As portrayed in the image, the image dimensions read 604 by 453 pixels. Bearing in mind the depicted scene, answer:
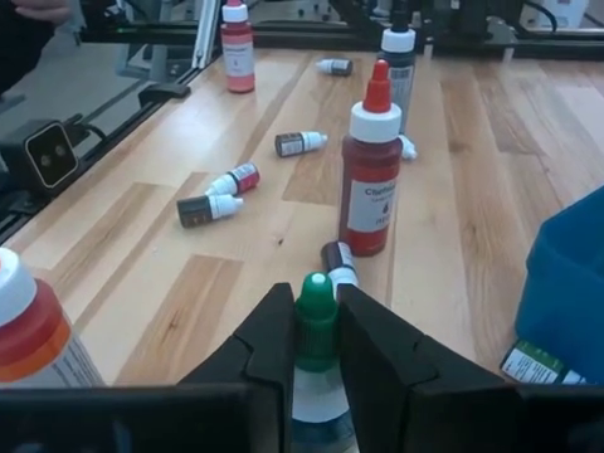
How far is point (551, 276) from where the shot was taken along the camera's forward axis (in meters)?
0.189

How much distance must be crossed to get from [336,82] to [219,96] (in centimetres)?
15.1

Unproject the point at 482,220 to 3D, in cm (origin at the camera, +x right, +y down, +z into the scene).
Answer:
(13.1, -0.4, 30.7)

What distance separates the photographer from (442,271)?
0.266 meters

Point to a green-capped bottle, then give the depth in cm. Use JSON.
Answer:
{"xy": [313, 376], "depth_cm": 10.0}

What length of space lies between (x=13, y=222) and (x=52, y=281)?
8.7cm

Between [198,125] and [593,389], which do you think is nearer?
[593,389]

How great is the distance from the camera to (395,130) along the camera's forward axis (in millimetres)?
226

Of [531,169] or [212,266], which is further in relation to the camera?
[531,169]

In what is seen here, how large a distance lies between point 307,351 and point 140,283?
0.188 metres

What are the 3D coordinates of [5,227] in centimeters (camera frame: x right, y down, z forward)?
(-22.6, 0.1, 29.4)

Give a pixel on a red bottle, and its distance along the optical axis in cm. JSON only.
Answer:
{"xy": [375, 176], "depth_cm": 23.6}

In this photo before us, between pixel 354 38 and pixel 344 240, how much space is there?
46.1 centimetres

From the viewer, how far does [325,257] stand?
0.835 ft

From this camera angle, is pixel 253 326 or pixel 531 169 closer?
pixel 253 326

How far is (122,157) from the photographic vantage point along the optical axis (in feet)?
1.242

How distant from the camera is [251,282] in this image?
25.6 cm

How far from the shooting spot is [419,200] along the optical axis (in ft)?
1.071

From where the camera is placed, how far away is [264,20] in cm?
71.4
